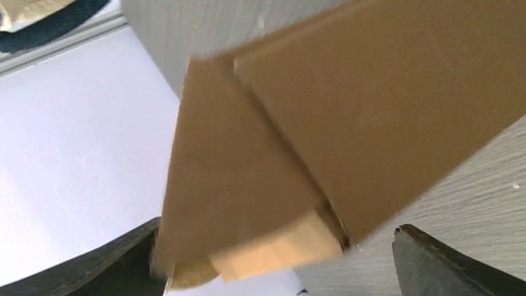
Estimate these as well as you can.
- gap fingertips the box seen at (320, 126): 0.049 metres
